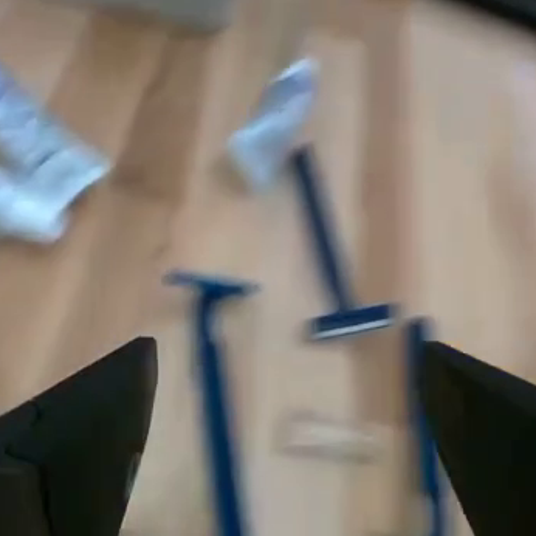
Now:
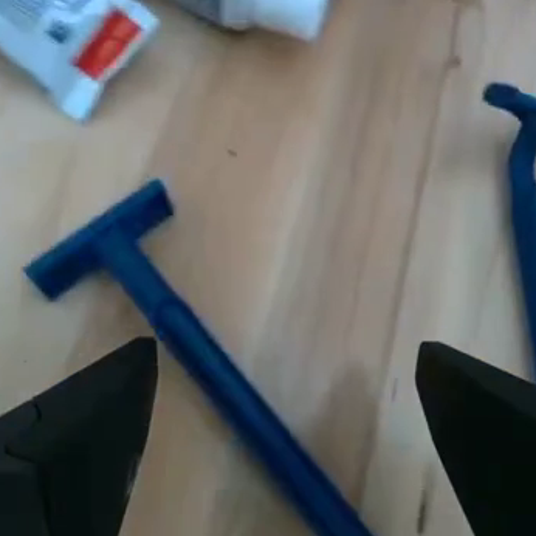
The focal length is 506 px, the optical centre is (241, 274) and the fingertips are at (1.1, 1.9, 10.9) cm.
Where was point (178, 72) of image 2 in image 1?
out of view
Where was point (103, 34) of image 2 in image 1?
out of view
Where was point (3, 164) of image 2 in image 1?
out of view
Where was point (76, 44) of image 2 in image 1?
out of view
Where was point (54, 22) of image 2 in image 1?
out of view
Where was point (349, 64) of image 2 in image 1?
[88, 254]
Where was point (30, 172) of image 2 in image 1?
out of view
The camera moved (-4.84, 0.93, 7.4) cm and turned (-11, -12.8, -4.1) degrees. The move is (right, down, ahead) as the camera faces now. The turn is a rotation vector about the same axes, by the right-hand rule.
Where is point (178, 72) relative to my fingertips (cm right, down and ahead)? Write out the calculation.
Same point in image 1: out of view, so can't triangulate
Estimated depth ≈ 14.8 cm
Right of the camera = (x − centre x) × depth ÷ focal length = (178 − 241) × 14.8 ÷ 506 = -1.8 cm
Down from the camera = (y − centre y) × depth ÷ focal length = (72 − 274) × 14.8 ÷ 506 = -5.9 cm
Offset = (right, down, depth) − fingertips = (-1.8, -5.9, 14.8) − (1.1, 1.9, 10.9) = (-2.9, -7.8, 3.9) cm
Between the fingers? no
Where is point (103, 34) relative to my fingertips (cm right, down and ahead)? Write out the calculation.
Same point in image 1: out of view, so can't triangulate
Estimated depth ≈ 13.6 cm
Right of the camera = (x − centre x) × depth ÷ focal length = (103 − 241) × 13.6 ÷ 506 = -3.7 cm
Down from the camera = (y − centre y) × depth ÷ focal length = (34 − 274) × 13.6 ÷ 506 = -6.5 cm
Offset = (right, down, depth) − fingertips = (-3.7, -6.5, 13.6) − (1.1, 1.9, 10.9) = (-4.8, -8.4, 2.7) cm
Between the fingers? no
